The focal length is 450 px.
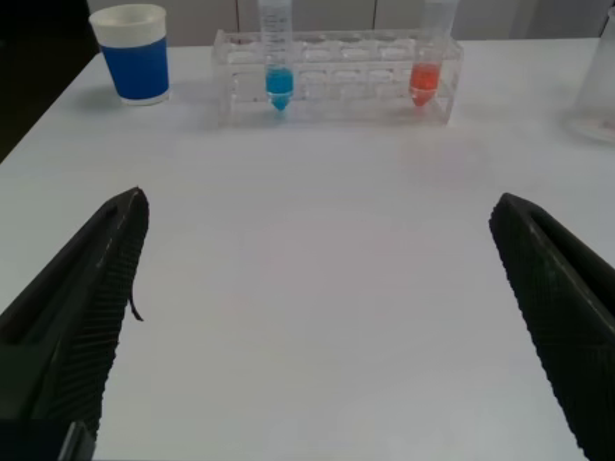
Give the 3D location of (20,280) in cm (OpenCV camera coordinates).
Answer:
(-19.9, 3.4, 29.8)

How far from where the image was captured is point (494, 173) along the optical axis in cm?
40.5

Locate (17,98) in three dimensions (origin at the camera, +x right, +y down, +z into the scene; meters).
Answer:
(-1.497, -0.682, 2.208)

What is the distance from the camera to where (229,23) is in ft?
4.190

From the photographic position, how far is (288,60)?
0.430m

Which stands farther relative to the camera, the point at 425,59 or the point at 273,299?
the point at 425,59

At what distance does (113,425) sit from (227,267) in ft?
0.399

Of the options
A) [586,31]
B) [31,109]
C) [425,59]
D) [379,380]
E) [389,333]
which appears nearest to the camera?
[379,380]

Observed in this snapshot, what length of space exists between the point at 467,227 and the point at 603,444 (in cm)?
28.2

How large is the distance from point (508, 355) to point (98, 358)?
24.4 cm

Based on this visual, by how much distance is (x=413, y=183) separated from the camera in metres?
0.391

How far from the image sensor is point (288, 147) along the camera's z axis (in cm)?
43.2

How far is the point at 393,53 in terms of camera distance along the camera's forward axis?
1.447 feet

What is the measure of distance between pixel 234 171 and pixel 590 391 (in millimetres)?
347

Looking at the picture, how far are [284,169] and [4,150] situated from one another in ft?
6.498

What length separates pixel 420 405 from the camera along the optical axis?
0.796 feet

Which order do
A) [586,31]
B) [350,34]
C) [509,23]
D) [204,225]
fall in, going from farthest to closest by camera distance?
[586,31], [509,23], [350,34], [204,225]

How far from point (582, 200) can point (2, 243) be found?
1.499ft

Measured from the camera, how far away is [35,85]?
231.8 centimetres

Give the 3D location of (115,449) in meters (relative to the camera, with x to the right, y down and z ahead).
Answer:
(-0.096, 0.109, 0.220)

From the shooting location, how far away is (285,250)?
12.86 inches

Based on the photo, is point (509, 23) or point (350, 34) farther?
point (509, 23)

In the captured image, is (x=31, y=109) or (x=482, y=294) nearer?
(x=482, y=294)
